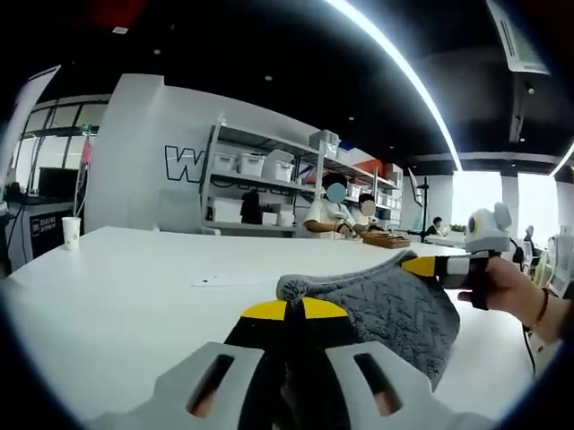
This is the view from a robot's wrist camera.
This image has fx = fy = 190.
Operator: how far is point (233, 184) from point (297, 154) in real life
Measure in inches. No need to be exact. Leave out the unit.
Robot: 42
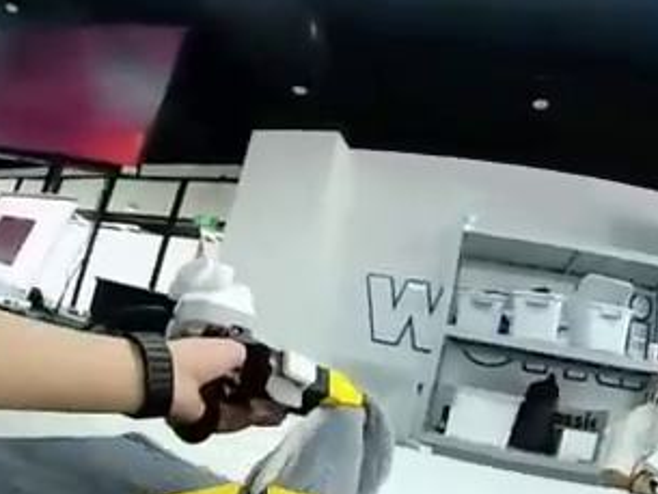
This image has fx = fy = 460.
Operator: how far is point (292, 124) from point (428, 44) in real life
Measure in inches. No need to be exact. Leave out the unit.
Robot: 55
